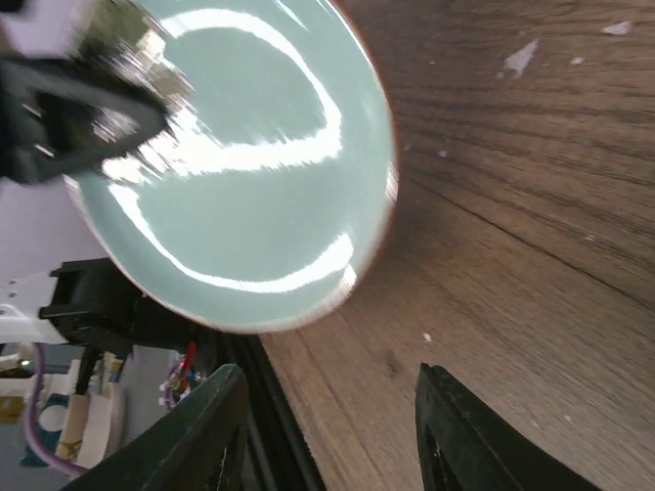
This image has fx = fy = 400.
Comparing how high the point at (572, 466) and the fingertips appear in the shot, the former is lower.
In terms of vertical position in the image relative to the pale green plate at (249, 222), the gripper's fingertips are further down.
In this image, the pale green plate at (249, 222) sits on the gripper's left.
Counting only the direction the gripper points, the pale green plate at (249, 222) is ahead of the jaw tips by 13.9 cm.
